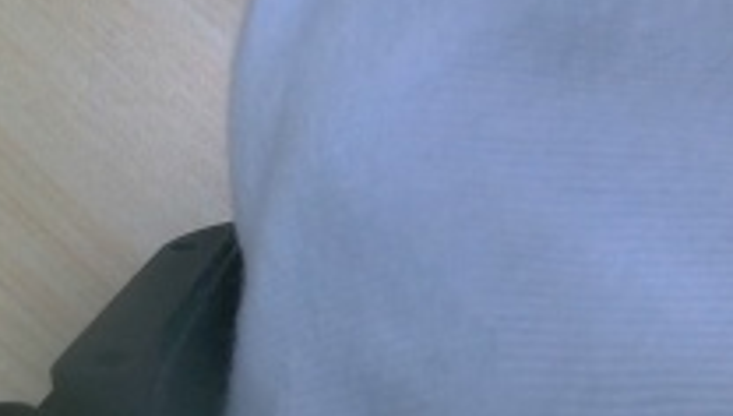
depth of pixel (526, 8) (mm) ... 74
pixel (202, 294) depth (from camera) (mm) ... 82
camera-nearest of pixel (678, 213) and pixel (153, 241) ... pixel (678, 213)
pixel (438, 135) camera depth (mm) ... 73
pixel (47, 89) compared to pixel (297, 340), nearer ... pixel (297, 340)
pixel (47, 89) distance from pixel (153, 241) (mm) ... 33
